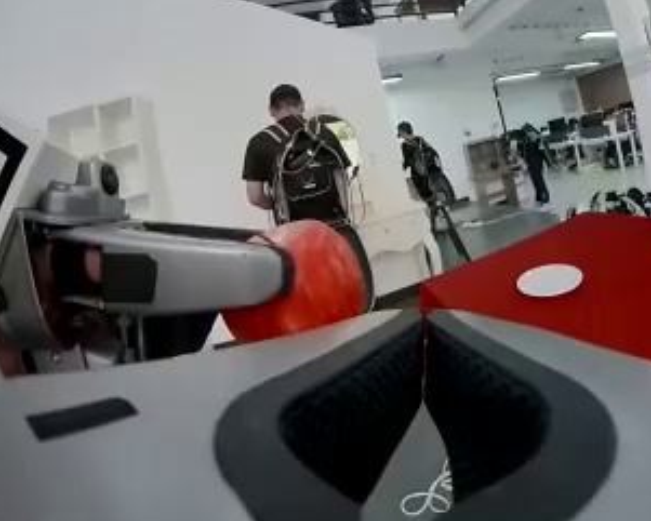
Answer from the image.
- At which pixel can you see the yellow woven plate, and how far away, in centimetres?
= no yellow woven plate visible
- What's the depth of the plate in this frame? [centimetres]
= 66
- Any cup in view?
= nope
